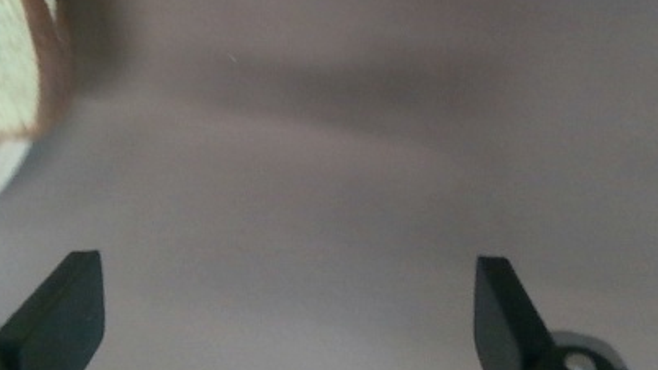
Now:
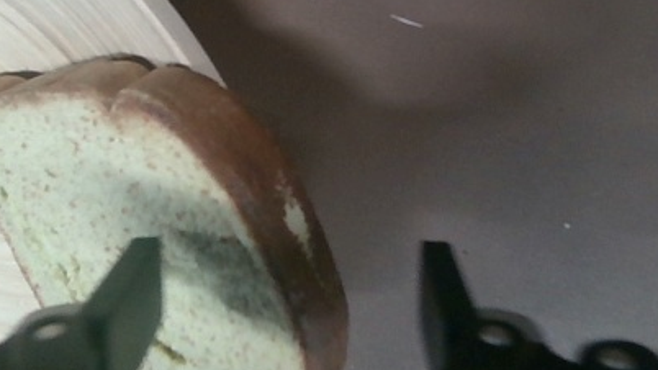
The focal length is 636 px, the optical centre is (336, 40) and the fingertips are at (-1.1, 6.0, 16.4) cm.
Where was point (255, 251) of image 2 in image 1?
[20, 6]
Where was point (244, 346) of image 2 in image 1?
[5, 77]
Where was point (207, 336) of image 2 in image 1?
out of view
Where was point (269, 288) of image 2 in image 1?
[25, 32]
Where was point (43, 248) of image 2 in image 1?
out of view
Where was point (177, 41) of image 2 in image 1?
out of view
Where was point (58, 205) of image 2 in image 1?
out of view
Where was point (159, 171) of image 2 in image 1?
out of view
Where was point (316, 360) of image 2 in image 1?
[46, 79]
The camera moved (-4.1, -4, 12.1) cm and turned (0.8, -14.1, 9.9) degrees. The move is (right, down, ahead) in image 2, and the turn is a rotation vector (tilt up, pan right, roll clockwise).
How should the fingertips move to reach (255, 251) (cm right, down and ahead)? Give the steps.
Same point in image 1: (20, 6)
Lens distortion: small
Without the rotation = (20, 6) rotated by (-0.8, 14.1, -9.9) degrees = (196, 55)
Disparity in y = 55 - 251 = -196 px
Pixels from centre = 55 - 40 = 15 px
Depth = (focal length * move down - pixels from centre * move ahead) / disparity = (636 * (-4) - 15 * 12.1) / (-196) = (-2544 - 181.5) / (-196) = -2725.5 / (-196) = 13.9 cm
Right of the camera = (x - centre x) * depth / focal length = (255 - 336) * 13.9 / 636 = -1.8 cm
Down from the camera = (y - centre y) * depth / focal length = (251 - 40) * 13.9 / 636 = 4.6 cm
From the fingertips = (right, down, depth) - fingertips = (-1.8, 4.6, 13.9) - (-1.1, 6.0, 16.4) = (-0.7, -1.4, -2.5) cm
Between the fingers? maybe
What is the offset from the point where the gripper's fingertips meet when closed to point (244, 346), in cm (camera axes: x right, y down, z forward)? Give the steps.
Same point in image 1: (5, 77)
Lens distortion: small
Without the rotation = (5, 77) rotated by (-0.8, 14.1, -9.9) degrees = (194, 121)
Disparity in y = 121 - 346 = -225 px
Pixels from centre = 121 - 40 = 81 px
Depth = (focal length * move down - pixels from centre * move ahead) / disparity = (636 * (-4) - 81 * 12.1) / (-225) = (-2544 - 980.1) / (-225) = -3524.1 / (-225) = 15.7 cm
Right of the camera = (x - centre x) * depth / focal length = (244 - 336) * 15.7 / 636 = -2.3 cm
Down from the camera = (y - centre y) * depth / focal length = (346 - 40) * 15.7 / 636 = 7.6 cm
From the fingertips = (right, down, depth) - fingertips = (-2.3, 7.6, 15.7) - (-1.1, 6.0, 16.4) = (-1.2, 1.6, -0.7) cm
Between the fingers? maybe
